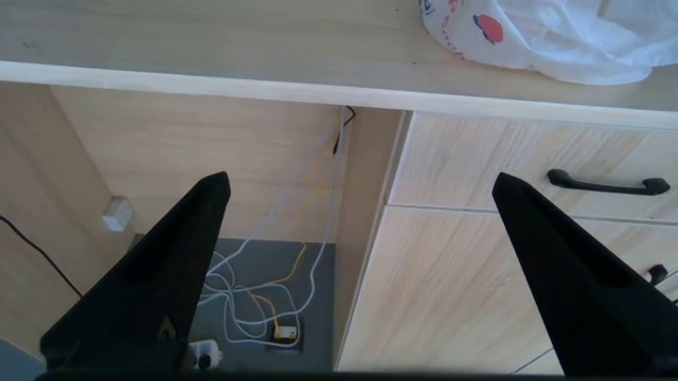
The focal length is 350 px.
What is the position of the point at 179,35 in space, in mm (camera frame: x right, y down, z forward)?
(-155, -159, 333)

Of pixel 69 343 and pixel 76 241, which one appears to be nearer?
pixel 69 343

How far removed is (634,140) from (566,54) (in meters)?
0.144

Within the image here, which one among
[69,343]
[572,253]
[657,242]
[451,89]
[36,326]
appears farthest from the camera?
[36,326]

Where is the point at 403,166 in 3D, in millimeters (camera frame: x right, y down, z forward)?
(67, -34, 365)

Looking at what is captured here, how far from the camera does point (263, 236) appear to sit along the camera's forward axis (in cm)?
122.1

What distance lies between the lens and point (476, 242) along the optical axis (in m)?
0.468

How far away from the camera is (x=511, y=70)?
13.28 inches

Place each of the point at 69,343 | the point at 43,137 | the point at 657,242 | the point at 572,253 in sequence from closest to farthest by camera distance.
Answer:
the point at 69,343
the point at 572,253
the point at 657,242
the point at 43,137

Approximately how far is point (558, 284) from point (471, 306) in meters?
0.568

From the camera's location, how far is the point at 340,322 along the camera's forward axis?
0.837 metres

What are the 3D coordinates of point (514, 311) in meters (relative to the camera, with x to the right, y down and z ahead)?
(0.316, 0.204, 0.626)

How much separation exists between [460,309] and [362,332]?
19.9 cm

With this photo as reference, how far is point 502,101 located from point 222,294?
41.24 inches

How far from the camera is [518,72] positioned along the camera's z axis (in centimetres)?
33.7

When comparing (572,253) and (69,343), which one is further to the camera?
(572,253)

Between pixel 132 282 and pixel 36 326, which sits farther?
pixel 36 326

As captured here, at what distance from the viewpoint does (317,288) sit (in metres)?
1.144

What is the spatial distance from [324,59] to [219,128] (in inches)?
25.09

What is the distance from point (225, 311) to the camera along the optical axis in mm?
1092

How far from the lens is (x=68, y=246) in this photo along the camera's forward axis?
93.1cm

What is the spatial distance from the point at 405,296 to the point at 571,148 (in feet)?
1.122

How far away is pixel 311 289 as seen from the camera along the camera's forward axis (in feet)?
3.743
